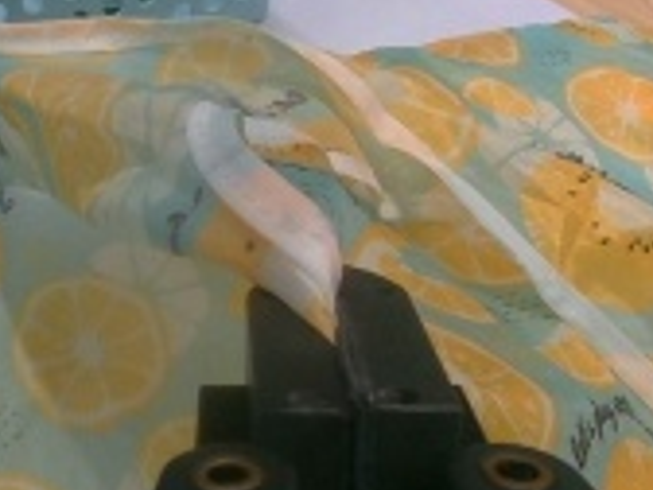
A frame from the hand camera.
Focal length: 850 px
> Would the surface at (266, 460) be farther from the viewpoint than the surface at (483, 40)?
no
> How much farther from the camera is the surface at (565, 130) than the surface at (375, 328)?
0.238 meters
> From the camera's point of view, is the surface at (56, 13) or the surface at (390, 33) farther away?
the surface at (390, 33)
> how far away is the surface at (328, 44) from the surface at (266, 460)
0.320 meters
> Can you tell how far the surface at (328, 44) is from the camera?
0.374 meters
